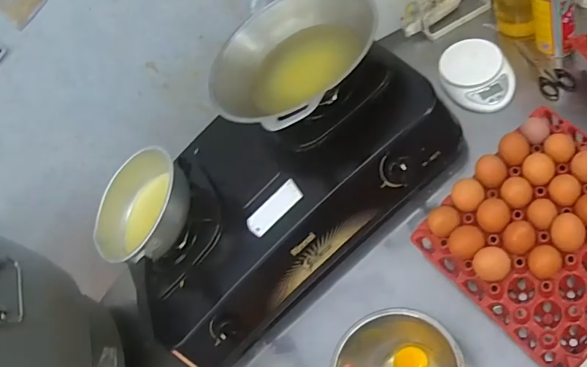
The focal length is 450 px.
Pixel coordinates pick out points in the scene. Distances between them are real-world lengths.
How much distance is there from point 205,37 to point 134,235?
1.560 ft

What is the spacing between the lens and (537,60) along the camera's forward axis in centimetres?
68.3

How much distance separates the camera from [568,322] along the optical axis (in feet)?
1.466

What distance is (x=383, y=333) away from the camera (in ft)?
1.820

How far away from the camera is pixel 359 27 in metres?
0.632

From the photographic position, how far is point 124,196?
751 mm

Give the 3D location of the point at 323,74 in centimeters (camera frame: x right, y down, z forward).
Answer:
(4.2, -18.2, 74.1)

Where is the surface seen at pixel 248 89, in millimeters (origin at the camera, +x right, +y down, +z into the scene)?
(-76, -148, 702)

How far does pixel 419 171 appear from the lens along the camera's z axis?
639 mm

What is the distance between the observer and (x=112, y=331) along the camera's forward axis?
814 mm

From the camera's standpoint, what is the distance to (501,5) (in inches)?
26.81

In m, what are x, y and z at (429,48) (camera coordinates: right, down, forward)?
(0.246, -0.271, 0.821)

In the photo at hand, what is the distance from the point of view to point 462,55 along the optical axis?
0.711m
